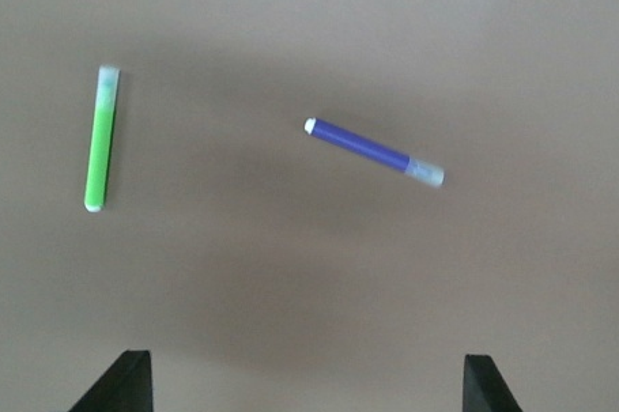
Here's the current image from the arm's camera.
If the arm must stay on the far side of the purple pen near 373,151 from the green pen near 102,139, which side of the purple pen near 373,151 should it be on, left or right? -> right
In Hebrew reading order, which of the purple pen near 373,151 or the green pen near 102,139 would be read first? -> the purple pen
